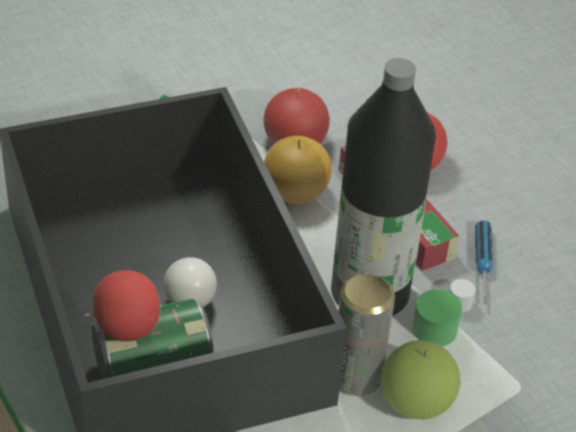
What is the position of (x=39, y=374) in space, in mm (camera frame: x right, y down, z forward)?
(-255, 163, 1423)

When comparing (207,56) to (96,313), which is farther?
(207,56)

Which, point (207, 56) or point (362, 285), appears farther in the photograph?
point (207, 56)

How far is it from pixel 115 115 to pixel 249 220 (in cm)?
19.0

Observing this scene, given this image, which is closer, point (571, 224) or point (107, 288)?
point (107, 288)

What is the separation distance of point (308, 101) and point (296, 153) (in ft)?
0.312

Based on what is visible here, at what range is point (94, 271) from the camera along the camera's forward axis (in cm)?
152.5

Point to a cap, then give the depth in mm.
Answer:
[463,292], 1501 mm

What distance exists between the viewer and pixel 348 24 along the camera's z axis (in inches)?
73.91

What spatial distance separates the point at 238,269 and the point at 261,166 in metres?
0.126

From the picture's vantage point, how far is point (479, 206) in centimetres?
163.4

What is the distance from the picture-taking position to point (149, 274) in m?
1.526

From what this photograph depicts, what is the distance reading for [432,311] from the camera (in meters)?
1.460

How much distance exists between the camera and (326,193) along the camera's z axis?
1637 mm

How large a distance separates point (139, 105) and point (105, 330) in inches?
12.61

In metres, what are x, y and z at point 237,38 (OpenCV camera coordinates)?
(-0.068, -0.236, 1.844)

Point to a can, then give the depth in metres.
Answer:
[364, 331], 1.348 metres

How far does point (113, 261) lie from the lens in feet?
5.043

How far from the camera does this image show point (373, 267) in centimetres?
144.2
